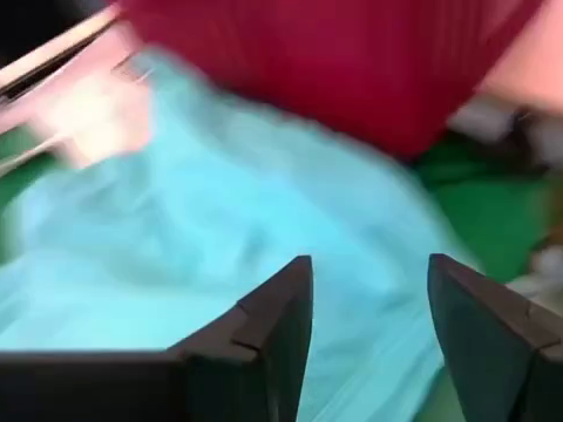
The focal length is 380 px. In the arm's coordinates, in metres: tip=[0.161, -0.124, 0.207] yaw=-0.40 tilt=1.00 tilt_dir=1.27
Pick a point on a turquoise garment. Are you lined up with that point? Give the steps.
Turquoise garment: at (151, 233)
Where the gripper would land if lowered vertically: (394, 407)
Offset right in the picture ≈ -0.201 m
Offset up in the picture ≈ 0.133 m
Picture right, in the arm's axes = (cos(yaw), sin(yaw)) = (cos(-0.40), sin(-0.40)) = (0.921, -0.389)
Picture up, in the arm's axes = (-sin(yaw), cos(yaw)) = (0.389, 0.921)
Move = offset right · picture right + offset up · picture up = -0.201 · (0.921, -0.389) + 0.133 · (0.389, 0.921) = (-0.133, 0.201) m
Target = tip + move = (0.161, -0.124) + (-0.133, 0.201) = (0.028, 0.077) m
Distance to move = √((-0.133)² + 0.201²) = 0.241 m
Lined up (within 0.02 m)? 0.241 ≥ 0.02, so no
